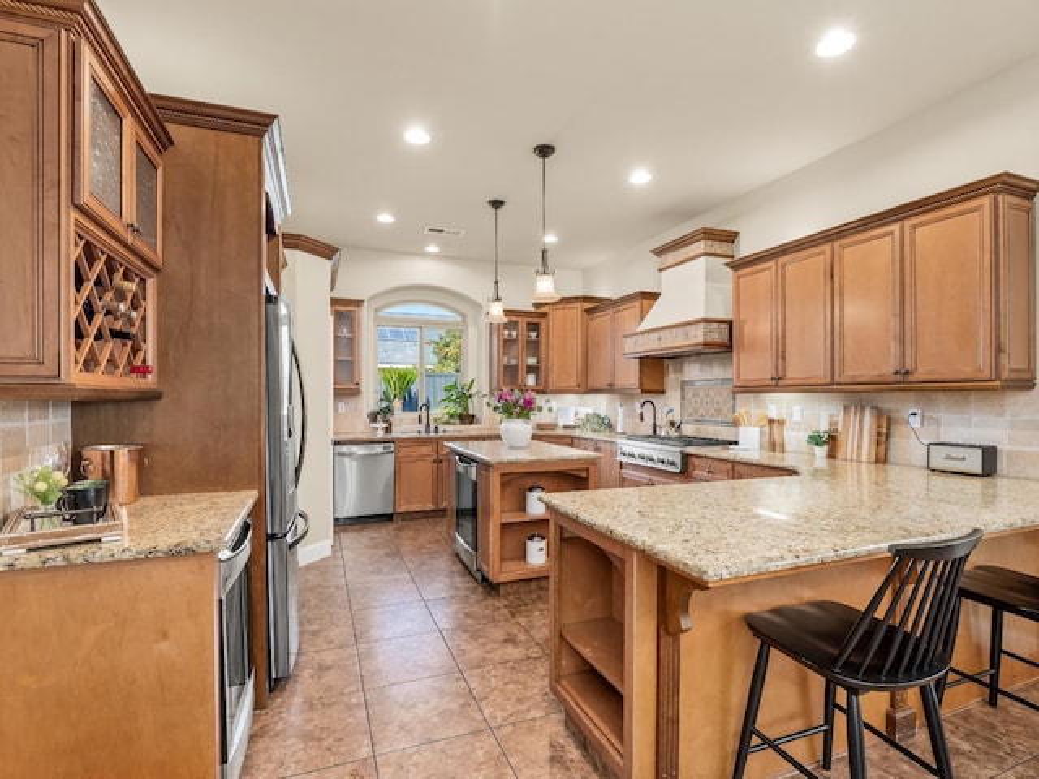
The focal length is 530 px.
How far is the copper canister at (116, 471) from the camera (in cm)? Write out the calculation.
Endpoints: (80, 466), (142, 466)
Actual span ≈ 22.3 cm
Apparent span = 142 − 80 = 62 px
Depth = focal length × actual span / apparent span = 530 × 22.3 / 62 = 190.6 cm
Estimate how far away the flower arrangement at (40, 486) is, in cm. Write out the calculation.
Endpoints: (14, 475), (56, 502)
Actual span ≈ 15.3 cm
Apparent span = √((56 − 14)² + (502 − 475)²) = 50 px
Depth = focal length × actual span / apparent span = 530 × 15.3 / 50 = 162.2 cm
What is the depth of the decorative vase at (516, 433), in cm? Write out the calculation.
Endpoints: (499, 433), (532, 433)
Actual span ≈ 25.4 cm
Apparent span = 532 − 499 = 33 px
Depth = focal length × actual span / apparent span = 530 × 25.4 / 33 = 407.9 cm
